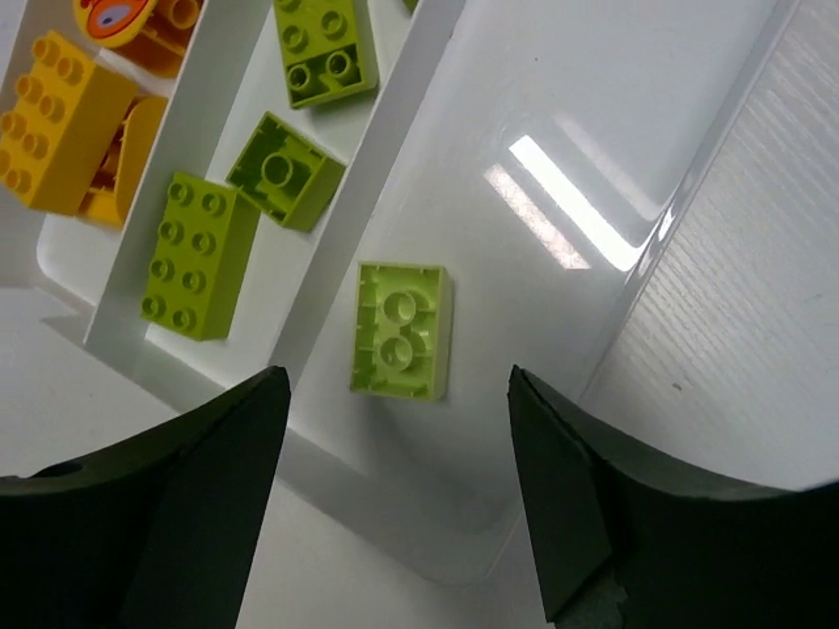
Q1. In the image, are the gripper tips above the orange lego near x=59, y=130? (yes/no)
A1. No.

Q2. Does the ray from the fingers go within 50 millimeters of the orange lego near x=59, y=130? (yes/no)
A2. no

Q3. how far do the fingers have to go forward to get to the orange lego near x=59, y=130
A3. 9.8 centimeters along the approach axis.

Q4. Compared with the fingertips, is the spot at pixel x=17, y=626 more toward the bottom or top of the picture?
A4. The spot at pixel x=17, y=626 is closer to the bottom edge than the fingertips.

